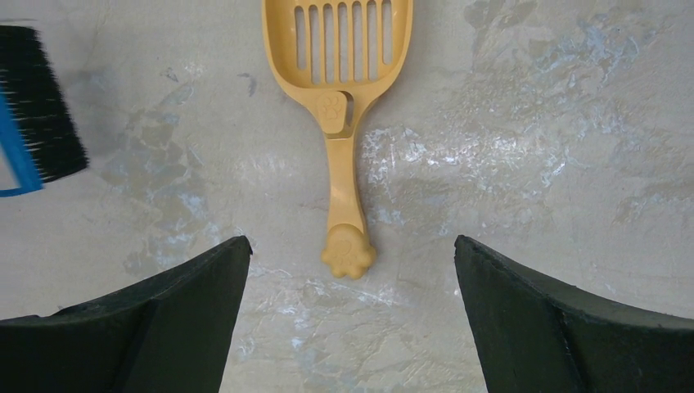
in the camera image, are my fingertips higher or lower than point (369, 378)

Higher

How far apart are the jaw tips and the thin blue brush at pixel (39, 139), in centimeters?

Roughly 23.8 centimeters

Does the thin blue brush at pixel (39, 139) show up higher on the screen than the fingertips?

Yes

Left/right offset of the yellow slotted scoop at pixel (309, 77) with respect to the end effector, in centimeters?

Left 3.1 centimeters

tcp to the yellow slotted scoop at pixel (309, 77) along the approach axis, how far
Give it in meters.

Roughly 0.173 meters

